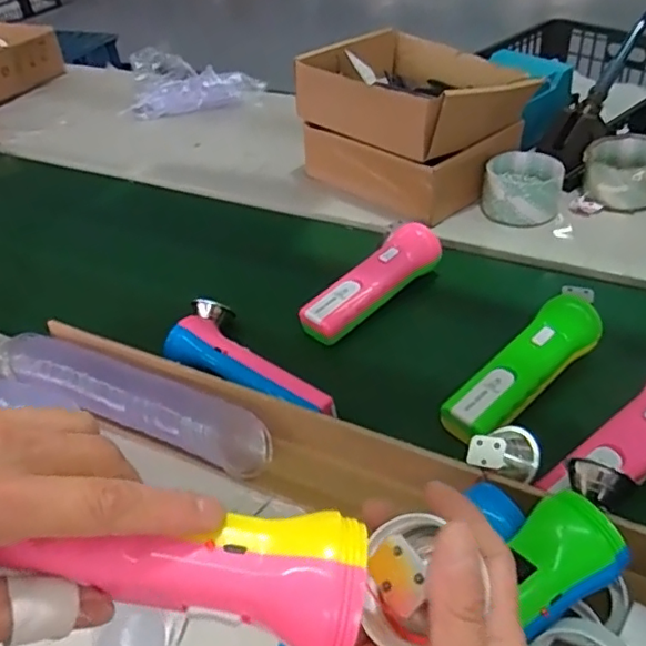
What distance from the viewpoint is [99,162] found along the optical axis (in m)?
0.937

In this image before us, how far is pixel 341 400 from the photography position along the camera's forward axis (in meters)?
0.543

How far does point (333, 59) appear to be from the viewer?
78.9 centimetres

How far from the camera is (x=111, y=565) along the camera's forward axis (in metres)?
0.227

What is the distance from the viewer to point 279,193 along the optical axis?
827mm

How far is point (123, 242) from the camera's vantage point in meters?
0.787

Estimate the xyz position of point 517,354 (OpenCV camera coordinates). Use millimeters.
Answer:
(157, 26, 518)

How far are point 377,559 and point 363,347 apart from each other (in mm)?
343

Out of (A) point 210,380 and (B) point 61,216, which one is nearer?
(A) point 210,380

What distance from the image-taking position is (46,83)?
1200 mm

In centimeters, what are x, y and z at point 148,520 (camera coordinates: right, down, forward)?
(-5.9, 6.6, 21.7)

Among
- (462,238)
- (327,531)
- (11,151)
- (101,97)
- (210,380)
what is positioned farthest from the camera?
(101,97)

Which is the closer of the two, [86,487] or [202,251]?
[86,487]

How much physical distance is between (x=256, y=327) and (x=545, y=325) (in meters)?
0.267

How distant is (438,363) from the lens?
0.556 metres

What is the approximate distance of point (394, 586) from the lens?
0.246 m

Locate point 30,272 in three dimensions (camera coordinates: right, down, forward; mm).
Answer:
(-369, -64, 811)

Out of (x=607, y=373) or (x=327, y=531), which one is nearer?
(x=327, y=531)

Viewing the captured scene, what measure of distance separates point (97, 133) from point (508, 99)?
0.630m

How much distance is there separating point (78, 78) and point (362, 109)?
0.763m

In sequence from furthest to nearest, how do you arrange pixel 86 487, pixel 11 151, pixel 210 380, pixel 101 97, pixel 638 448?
pixel 101 97 > pixel 11 151 > pixel 210 380 > pixel 638 448 > pixel 86 487

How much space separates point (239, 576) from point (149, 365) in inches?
12.21

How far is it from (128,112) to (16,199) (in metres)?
0.230
